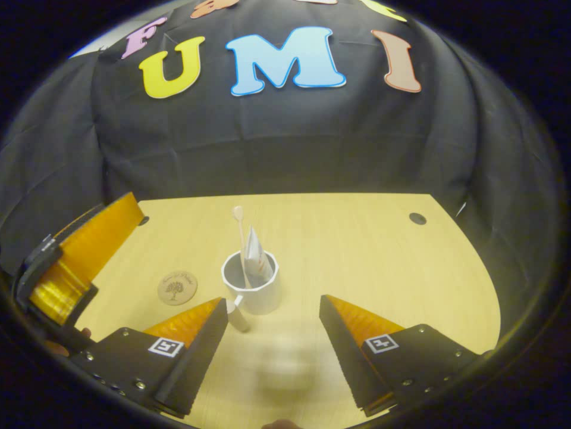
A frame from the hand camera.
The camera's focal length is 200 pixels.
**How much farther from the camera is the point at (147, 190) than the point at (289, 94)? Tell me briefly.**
By about 11.2 inches.

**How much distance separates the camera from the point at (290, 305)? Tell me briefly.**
The depth is 10.6 inches.

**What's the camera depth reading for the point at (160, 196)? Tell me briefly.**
It's 30.0 inches away.

